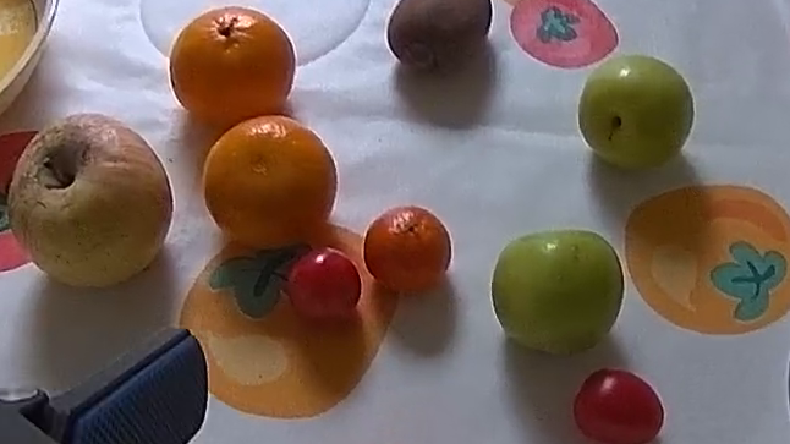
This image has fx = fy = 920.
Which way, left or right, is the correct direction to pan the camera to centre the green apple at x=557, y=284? right
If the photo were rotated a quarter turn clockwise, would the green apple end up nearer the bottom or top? bottom
